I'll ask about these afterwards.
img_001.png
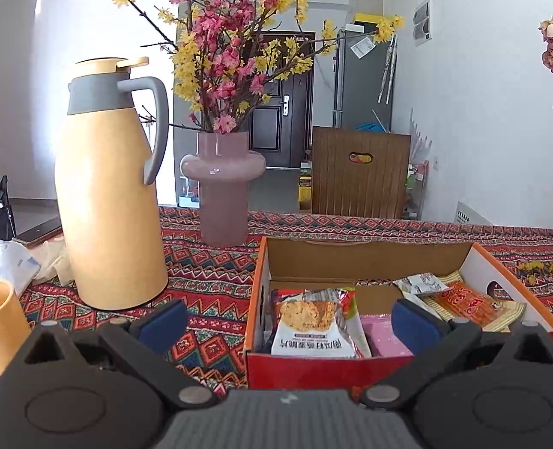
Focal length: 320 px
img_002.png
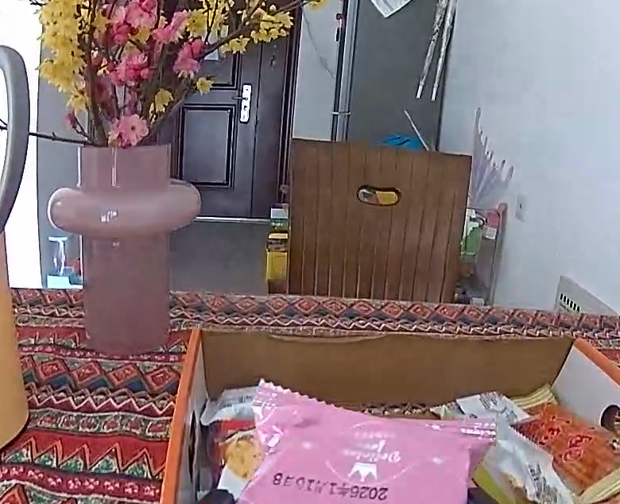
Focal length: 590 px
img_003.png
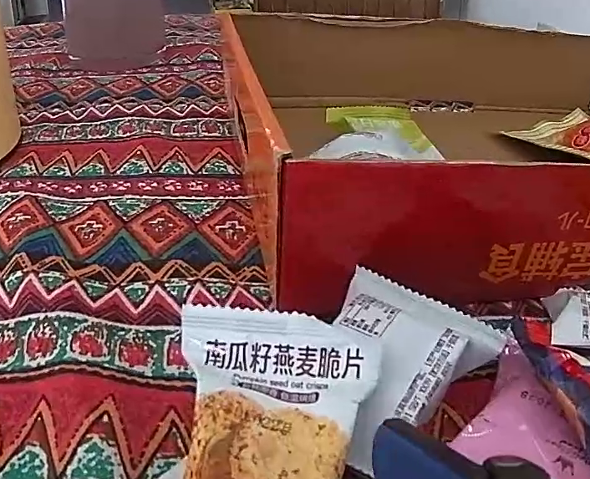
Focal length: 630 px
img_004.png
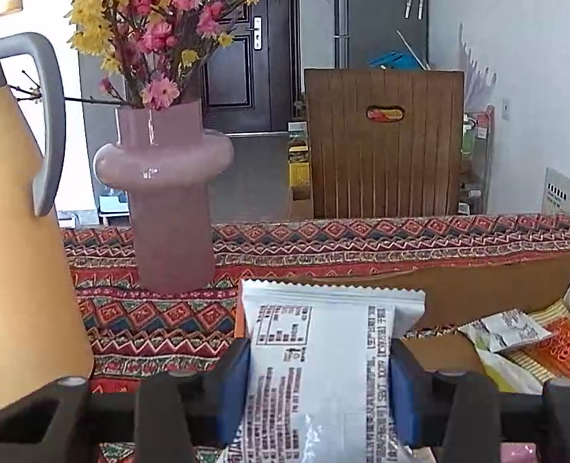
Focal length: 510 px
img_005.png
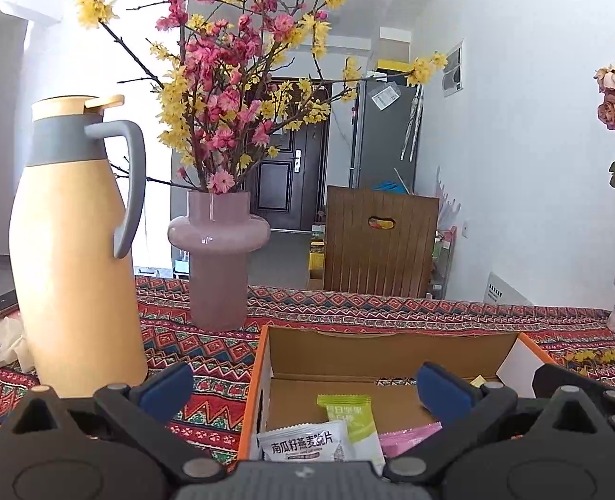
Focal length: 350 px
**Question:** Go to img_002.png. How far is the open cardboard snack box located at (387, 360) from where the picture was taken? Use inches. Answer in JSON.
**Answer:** {"answer_in": 18.4}

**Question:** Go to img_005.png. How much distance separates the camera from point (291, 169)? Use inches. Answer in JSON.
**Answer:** {"answer_in": 187.3}

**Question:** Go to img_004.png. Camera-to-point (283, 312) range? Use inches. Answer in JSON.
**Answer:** {"answer_in": 5.3}

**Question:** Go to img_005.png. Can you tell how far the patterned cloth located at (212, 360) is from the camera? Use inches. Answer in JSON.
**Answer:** {"answer_in": 16.3}

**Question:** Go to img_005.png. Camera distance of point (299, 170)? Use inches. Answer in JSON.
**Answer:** {"answer_in": 187.8}

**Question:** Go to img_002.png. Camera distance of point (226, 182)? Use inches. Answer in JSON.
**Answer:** {"answer_in": 192.7}

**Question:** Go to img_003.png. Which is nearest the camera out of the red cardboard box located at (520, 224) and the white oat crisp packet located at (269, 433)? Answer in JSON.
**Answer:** {"answer": "white oat crisp packet"}

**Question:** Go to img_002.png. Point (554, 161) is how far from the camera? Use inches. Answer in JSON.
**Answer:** {"answer_in": 69.5}

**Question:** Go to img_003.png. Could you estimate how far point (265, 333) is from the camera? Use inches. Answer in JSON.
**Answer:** {"answer_in": 7.5}

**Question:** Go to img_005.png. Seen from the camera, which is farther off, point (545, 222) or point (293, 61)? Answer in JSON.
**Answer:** {"answer": "point (293, 61)"}

